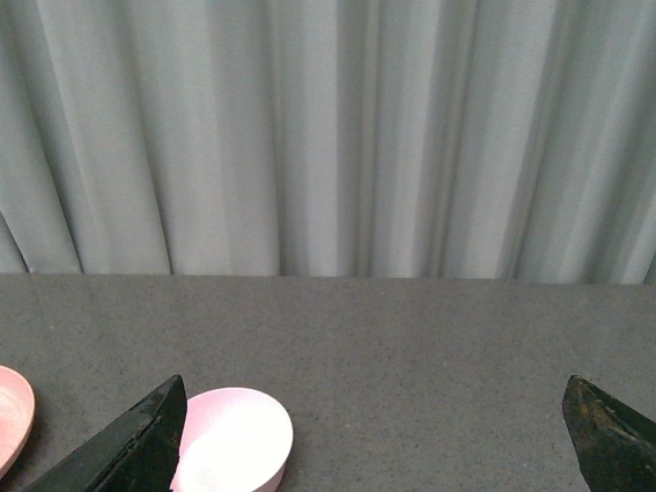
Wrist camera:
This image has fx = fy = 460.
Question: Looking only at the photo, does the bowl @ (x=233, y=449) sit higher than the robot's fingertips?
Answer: no

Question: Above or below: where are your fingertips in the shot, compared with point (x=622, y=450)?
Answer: above

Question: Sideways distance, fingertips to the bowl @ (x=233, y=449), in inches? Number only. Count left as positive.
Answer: +3.9

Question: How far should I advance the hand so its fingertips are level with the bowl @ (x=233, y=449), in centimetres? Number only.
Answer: 22.6

